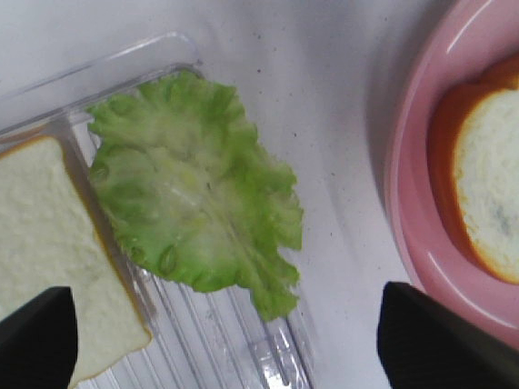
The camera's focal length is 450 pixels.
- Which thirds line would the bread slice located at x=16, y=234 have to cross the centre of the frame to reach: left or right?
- Right
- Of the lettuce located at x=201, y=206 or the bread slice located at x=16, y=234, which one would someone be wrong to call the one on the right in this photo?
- The bread slice
